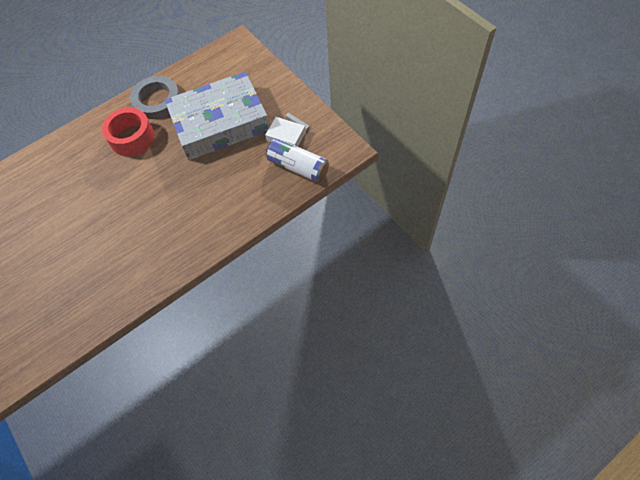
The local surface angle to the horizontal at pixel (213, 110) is 0°.
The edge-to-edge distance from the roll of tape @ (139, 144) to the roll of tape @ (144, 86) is 1.2 centimetres.
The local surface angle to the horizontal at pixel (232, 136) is 90°.
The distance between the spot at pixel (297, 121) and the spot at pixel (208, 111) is 20.3 centimetres.
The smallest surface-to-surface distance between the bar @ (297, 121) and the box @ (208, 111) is 4.7 centimetres.
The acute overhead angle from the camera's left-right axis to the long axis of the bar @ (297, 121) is 40°.
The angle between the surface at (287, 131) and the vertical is 90°.
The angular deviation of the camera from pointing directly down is 27°.
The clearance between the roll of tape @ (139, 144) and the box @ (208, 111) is 5.2 centimetres.
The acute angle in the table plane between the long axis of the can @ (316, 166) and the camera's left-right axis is 29°.
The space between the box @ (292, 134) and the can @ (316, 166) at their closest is 0.7 centimetres.
